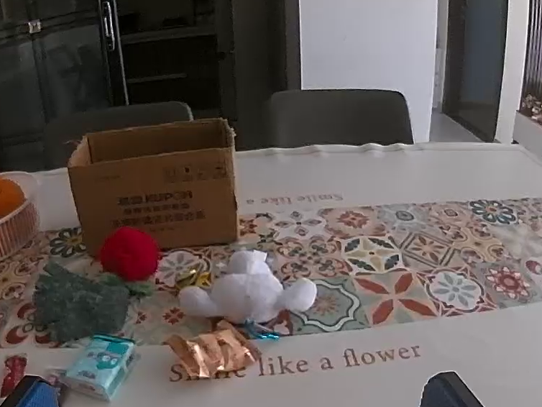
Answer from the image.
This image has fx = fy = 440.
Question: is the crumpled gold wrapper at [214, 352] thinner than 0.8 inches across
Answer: no

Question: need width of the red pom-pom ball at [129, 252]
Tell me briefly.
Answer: Around 3.1 inches, I'd say.

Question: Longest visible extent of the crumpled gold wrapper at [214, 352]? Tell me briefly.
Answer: Somewhere around 3.0 inches.

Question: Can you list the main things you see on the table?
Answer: Cardboard box, white plush toy, red ball-shaped item, grey-green fuzzy item, tissue pack, crumpled wrapper, basket

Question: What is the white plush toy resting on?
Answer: It is resting on the table, which is covered with a patterned cloth.

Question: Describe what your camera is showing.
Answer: A dining table with a patterned cloth holds a cardboard box, a white plush toy and several small items, with dark chairs behind it.

